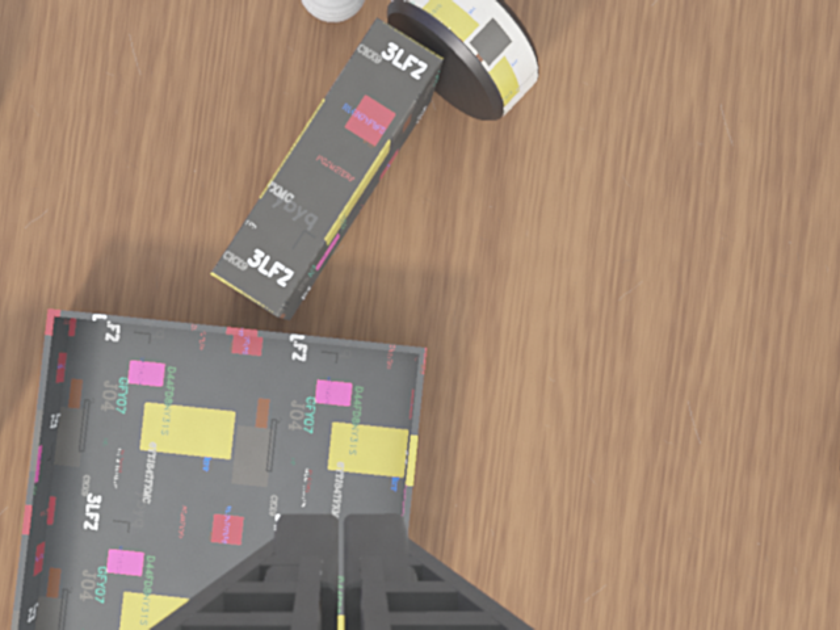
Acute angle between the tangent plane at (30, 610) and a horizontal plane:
89 deg
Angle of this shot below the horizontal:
86 deg
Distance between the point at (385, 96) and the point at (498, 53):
2 inches
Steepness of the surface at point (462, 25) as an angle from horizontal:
1 deg
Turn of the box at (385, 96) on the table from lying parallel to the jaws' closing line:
57 deg
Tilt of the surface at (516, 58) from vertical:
45 deg
